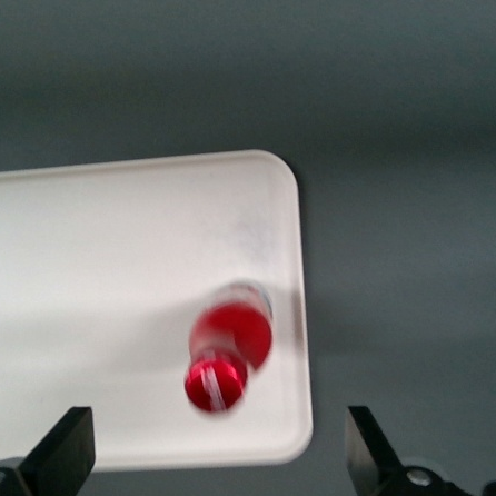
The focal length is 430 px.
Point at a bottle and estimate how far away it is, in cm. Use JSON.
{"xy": [227, 350], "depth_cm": 20.5}
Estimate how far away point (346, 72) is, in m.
0.350
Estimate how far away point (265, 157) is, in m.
0.355
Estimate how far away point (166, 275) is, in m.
0.372
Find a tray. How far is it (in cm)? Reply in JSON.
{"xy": [48, 279], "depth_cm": 37.8}
